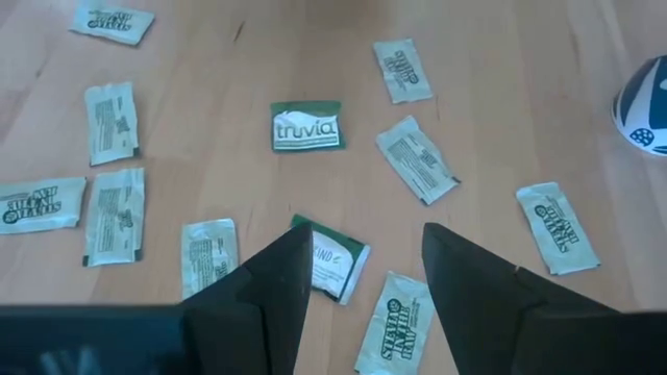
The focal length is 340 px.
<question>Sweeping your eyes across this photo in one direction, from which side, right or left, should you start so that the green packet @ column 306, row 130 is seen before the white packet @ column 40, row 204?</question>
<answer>Right</answer>
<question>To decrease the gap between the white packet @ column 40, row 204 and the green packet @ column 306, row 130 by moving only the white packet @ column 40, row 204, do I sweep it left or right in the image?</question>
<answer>Right</answer>
